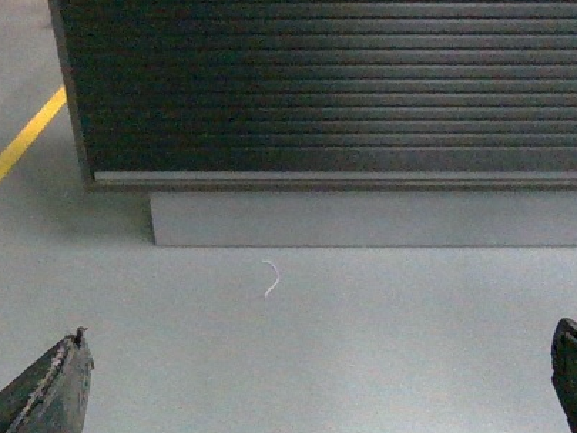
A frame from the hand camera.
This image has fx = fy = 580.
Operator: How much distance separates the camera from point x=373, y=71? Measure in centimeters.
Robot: It's about 86.4 cm away.
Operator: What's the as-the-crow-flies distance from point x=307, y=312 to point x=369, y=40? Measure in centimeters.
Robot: Around 43.9 cm.
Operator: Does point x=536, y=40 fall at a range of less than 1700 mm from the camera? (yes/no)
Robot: yes
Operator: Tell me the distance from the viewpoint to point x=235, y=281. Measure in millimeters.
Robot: It's roughly 1009 mm from the lens.
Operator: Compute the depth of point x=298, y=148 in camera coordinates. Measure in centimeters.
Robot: Roughly 91.8 cm.
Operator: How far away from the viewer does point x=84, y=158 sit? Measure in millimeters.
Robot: It's 928 mm away.
